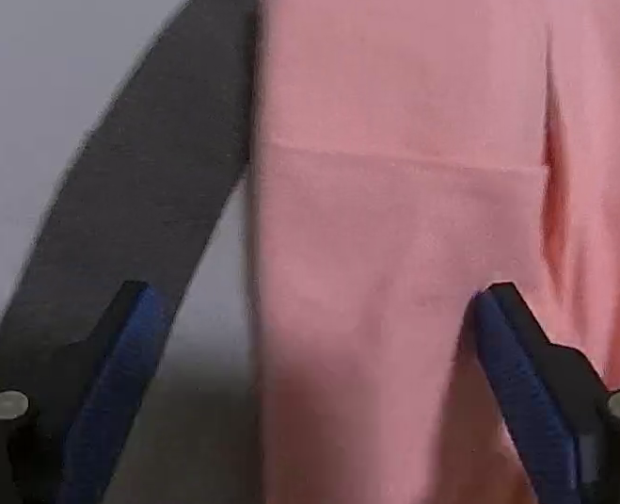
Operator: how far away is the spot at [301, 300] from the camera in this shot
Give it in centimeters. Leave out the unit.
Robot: 12.9
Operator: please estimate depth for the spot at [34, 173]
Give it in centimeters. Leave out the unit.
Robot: 12.6
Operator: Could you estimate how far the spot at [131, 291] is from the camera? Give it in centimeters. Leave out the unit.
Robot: 10.7
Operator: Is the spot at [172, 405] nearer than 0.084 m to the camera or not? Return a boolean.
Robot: false
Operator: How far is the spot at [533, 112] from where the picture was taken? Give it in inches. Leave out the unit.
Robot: 6.0
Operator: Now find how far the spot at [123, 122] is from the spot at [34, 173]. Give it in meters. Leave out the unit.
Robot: 0.026
